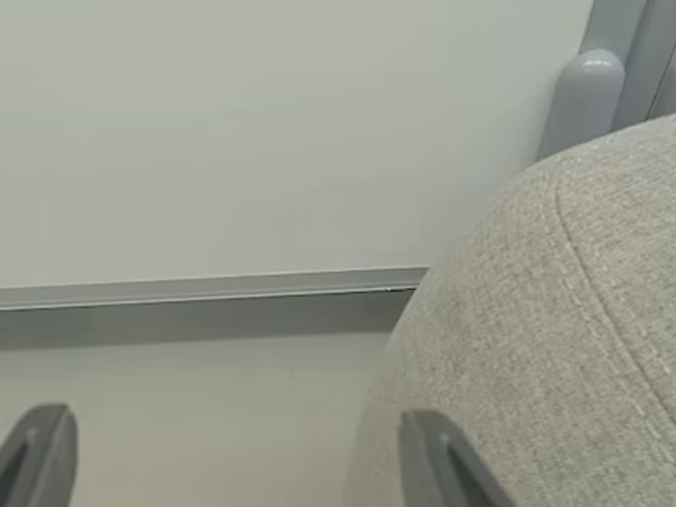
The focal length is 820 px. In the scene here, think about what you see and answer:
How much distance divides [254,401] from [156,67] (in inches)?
9.91

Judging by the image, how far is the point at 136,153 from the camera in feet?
1.71

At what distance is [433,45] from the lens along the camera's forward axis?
0.52 m

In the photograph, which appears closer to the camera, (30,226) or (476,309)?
(476,309)

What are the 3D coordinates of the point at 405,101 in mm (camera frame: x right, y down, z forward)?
(40, -92, 533)

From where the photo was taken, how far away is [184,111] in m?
0.51

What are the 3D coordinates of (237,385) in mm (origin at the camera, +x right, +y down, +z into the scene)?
(-76, 101, 613)

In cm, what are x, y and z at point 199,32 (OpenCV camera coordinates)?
(-8.1, -12.7, 48.4)

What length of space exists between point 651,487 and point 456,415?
6.6 cm

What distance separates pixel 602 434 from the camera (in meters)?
0.19

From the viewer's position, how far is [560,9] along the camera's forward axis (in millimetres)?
517

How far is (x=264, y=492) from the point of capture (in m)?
0.53

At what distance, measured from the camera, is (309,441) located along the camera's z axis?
573mm

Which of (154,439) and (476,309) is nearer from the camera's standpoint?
(476,309)

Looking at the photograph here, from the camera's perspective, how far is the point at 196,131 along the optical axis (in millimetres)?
520

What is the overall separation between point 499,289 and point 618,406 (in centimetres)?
5.9

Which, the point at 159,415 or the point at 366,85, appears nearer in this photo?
the point at 366,85

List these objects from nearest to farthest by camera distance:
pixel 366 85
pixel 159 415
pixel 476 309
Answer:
pixel 476 309
pixel 366 85
pixel 159 415

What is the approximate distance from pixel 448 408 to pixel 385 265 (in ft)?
1.24

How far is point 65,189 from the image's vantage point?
1.733ft

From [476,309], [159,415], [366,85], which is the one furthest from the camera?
[159,415]

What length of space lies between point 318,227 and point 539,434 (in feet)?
1.28

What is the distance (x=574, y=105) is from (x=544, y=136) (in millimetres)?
28
